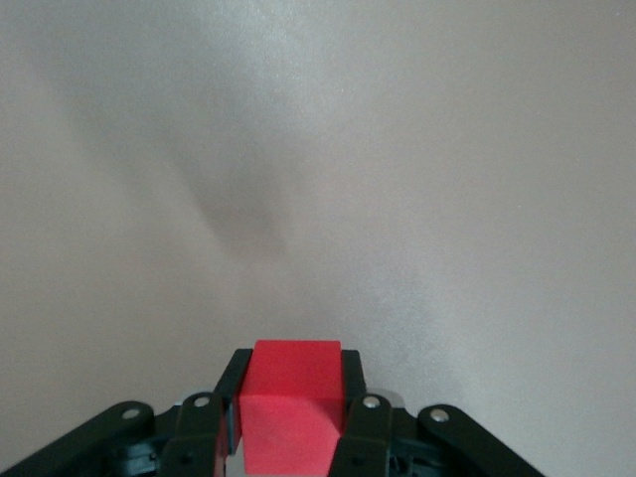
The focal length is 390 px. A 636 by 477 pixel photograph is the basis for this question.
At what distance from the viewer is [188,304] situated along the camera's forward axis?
276 millimetres

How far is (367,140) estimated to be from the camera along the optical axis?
0.835ft

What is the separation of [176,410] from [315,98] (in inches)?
7.83

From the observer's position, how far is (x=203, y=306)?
27.6 cm

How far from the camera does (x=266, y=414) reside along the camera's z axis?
12.8 centimetres

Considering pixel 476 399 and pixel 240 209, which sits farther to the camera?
pixel 476 399

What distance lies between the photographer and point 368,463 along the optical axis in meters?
0.084

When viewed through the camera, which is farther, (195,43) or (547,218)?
(547,218)

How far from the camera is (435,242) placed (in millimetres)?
270

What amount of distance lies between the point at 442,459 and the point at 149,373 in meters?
0.248

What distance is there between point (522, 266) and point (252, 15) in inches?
9.75

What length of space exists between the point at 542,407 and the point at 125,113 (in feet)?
1.223

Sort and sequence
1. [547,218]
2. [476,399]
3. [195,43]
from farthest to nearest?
[476,399] > [547,218] > [195,43]

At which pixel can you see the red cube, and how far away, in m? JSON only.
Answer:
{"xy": [293, 403], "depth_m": 0.126}

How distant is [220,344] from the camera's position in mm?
283

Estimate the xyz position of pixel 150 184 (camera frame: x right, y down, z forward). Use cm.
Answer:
(-11.5, -3.9, 25.8)

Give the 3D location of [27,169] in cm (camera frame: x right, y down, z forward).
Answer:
(-19.6, -4.9, 25.4)

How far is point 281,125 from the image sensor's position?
9.91 inches
